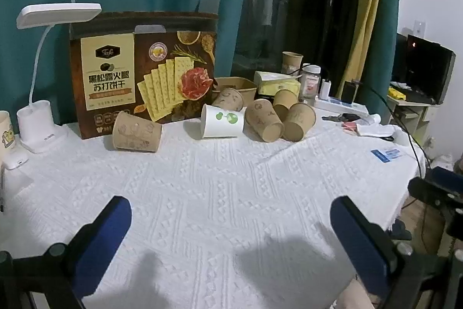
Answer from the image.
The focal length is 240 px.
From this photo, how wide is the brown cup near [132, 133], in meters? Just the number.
0.060
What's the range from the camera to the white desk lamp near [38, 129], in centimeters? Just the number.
38.1
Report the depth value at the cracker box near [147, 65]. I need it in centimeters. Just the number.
45.9
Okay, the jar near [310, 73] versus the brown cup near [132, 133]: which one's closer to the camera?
brown cup
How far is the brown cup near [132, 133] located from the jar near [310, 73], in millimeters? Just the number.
603
